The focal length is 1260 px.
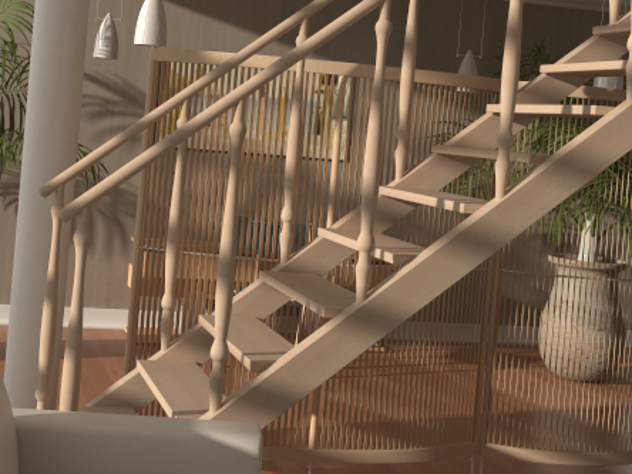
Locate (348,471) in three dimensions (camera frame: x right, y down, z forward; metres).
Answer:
(0.13, 0.95, 5.23)

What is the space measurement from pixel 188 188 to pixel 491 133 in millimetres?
1185

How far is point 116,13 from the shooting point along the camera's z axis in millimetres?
7953

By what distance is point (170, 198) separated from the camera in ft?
16.1

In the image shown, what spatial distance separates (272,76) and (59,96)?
129cm

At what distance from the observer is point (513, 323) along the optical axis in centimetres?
892

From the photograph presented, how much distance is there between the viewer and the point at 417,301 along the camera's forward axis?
12.5 feet

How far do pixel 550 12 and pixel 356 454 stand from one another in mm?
4715

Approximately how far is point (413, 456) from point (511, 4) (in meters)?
2.01

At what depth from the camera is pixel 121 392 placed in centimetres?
455

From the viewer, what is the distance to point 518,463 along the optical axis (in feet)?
18.4

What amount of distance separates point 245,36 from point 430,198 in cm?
427

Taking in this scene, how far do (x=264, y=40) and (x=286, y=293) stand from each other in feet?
3.16

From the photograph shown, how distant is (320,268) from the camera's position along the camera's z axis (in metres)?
4.71

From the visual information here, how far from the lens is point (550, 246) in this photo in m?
8.94

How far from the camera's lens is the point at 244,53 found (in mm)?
4553

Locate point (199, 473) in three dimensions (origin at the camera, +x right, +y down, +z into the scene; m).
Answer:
(-0.30, 0.60, 3.28)

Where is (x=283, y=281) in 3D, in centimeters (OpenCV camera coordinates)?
(-11, 15, 439)
